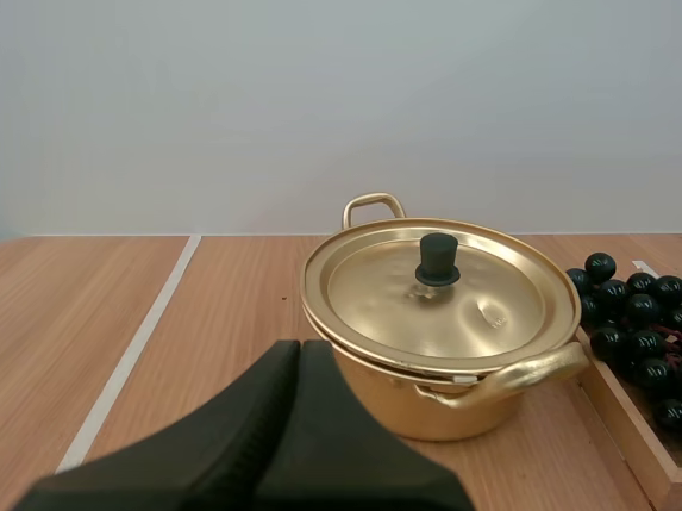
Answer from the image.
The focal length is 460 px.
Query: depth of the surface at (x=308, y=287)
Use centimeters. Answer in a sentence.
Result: From the viewpoint of this photo, the surface at (x=308, y=287) is 28.5 centimeters away.
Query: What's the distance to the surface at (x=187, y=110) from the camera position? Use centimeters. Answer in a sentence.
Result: The distance between the lens and the surface at (x=187, y=110) is 43.2 centimeters.
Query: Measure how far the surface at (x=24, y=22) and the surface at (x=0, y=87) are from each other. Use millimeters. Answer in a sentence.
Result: A string stretched from the surface at (x=24, y=22) to the surface at (x=0, y=87) would measure 68 millimeters.
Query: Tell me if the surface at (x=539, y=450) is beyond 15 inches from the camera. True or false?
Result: False.
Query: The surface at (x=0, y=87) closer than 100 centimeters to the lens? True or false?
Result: True.
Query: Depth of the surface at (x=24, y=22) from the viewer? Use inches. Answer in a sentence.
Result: Measured from the camera, the surface at (x=24, y=22) is 15.5 inches away.
